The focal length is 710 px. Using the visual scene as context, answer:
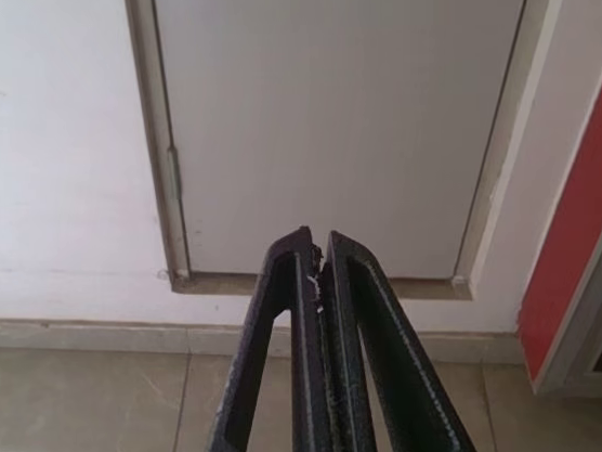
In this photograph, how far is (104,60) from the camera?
3.333ft

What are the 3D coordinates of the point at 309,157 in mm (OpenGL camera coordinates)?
(10, 110, -1163)

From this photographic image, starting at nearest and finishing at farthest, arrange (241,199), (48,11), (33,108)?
1. (48,11)
2. (33,108)
3. (241,199)

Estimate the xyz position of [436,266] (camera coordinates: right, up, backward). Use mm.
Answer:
(248, -75, -1324)

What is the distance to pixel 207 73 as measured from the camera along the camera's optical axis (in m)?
1.062

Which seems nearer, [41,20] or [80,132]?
[41,20]

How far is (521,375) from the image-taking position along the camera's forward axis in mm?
1417

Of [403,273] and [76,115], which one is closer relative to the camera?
[76,115]

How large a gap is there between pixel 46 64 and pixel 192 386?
2.223 ft

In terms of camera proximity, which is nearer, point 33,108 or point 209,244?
point 33,108

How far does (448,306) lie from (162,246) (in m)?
0.546

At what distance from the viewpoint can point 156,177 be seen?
1162mm

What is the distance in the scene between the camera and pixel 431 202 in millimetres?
1221

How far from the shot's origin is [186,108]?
1102mm

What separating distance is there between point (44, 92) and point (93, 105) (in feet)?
0.241

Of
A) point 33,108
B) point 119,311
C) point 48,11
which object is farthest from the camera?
point 119,311

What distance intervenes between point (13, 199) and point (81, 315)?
0.994 feet

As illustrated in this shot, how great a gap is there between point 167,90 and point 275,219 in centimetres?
30.2

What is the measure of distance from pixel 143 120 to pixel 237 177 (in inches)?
7.51

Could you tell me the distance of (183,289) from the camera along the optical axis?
1.333 m

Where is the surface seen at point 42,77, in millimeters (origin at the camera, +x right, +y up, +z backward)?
(-382, 218, -1034)

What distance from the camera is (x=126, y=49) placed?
3.293ft

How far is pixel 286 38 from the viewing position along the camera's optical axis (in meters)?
1.026
